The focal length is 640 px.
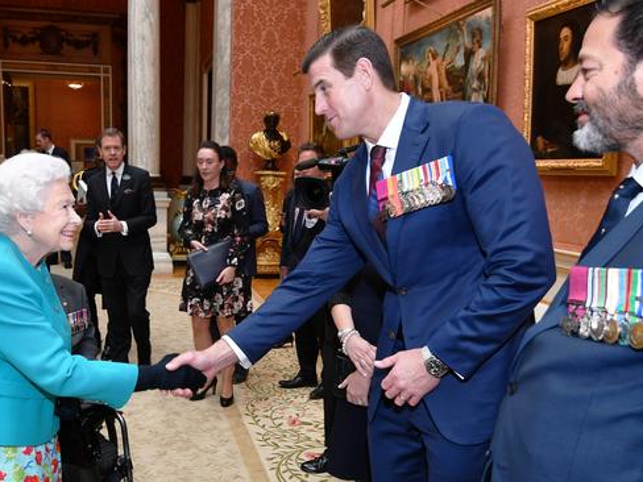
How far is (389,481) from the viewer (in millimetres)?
1795

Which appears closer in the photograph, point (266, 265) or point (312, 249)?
point (312, 249)

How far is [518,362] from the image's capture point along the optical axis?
4.04 feet

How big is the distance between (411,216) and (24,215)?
1.08 metres

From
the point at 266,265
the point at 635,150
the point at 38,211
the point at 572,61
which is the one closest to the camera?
the point at 635,150

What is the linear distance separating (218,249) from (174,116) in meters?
10.6

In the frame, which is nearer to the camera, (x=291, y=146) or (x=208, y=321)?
(x=208, y=321)

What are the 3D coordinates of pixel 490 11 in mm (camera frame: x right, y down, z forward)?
(1287, -1750, 4908)

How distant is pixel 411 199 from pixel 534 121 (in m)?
3.15

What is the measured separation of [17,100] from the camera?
13827 millimetres

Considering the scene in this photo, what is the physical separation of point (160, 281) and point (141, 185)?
4368 millimetres

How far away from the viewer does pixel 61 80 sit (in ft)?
47.1

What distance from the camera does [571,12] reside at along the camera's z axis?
4030mm

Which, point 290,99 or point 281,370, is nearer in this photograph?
point 281,370

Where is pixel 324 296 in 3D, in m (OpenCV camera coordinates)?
(0.01, 0.18, 2.04)

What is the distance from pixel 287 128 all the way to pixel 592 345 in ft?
28.4

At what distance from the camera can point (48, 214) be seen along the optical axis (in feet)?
5.96

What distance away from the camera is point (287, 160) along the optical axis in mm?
9457

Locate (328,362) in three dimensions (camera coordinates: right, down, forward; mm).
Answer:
(36, 625, 3275)

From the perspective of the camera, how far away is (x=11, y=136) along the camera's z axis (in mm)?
13584

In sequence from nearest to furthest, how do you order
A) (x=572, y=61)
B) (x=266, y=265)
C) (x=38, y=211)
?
(x=38, y=211)
(x=572, y=61)
(x=266, y=265)

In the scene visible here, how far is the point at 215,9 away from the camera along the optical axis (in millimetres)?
9582

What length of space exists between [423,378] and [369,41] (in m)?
0.90
